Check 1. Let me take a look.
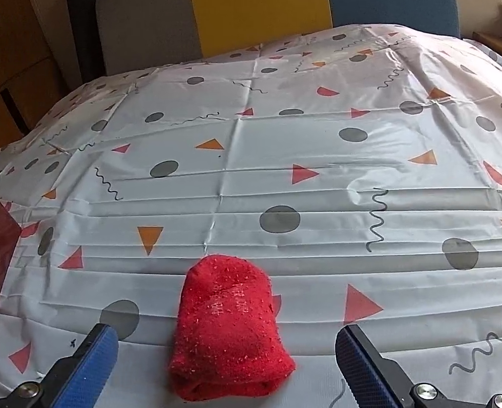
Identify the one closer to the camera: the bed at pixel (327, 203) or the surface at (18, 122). The bed at pixel (327, 203) is in front.
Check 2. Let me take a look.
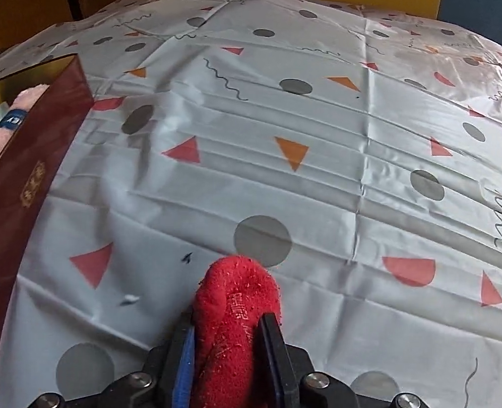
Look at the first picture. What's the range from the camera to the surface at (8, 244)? Somewhere near 25.3 cm.
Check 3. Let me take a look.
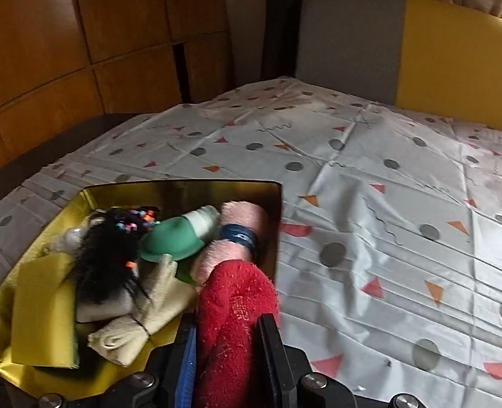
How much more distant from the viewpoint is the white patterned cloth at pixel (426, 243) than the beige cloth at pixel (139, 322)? The gap is 10.2 cm.
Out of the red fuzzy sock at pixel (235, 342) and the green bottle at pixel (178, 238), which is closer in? Closer: the red fuzzy sock
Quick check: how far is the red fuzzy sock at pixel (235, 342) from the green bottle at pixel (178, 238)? roughly 20.7 cm
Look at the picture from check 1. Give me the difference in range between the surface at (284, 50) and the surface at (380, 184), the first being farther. 40.1 cm.
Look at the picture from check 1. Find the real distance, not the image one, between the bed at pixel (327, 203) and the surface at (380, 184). My estimate is 5.3 cm.
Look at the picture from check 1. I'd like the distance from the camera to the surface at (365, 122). It's 32.4 cm away.
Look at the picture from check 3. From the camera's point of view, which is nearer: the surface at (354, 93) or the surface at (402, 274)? The surface at (402, 274) sits closer.
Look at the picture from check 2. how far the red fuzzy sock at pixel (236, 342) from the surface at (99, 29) I'd say 55.0 cm.
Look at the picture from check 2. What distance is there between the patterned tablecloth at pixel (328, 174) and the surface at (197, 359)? I'd say 14.5 cm.
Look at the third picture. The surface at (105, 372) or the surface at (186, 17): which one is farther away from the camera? I'd go with the surface at (186, 17).
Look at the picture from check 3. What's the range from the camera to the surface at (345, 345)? 22.8 cm.
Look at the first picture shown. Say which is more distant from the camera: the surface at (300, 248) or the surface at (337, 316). It would be the surface at (300, 248).
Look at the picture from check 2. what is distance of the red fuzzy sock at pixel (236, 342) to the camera Around 9.7 cm.
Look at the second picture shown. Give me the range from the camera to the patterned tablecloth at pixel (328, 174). I'd say 19.9 cm.
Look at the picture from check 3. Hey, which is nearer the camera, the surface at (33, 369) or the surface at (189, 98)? Looks like the surface at (33, 369).
